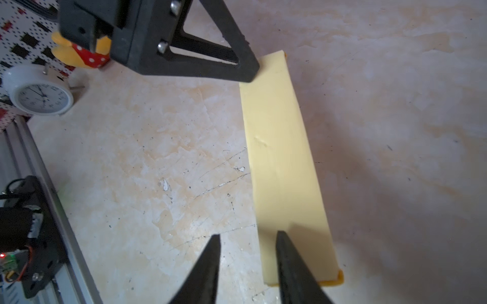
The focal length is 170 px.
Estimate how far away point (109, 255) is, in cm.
24.3
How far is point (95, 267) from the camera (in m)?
0.244
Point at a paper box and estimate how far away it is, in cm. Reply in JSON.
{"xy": [279, 148], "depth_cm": 11.4}
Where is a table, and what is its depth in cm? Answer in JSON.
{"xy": [158, 158], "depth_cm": 26.9}
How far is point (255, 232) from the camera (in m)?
0.199
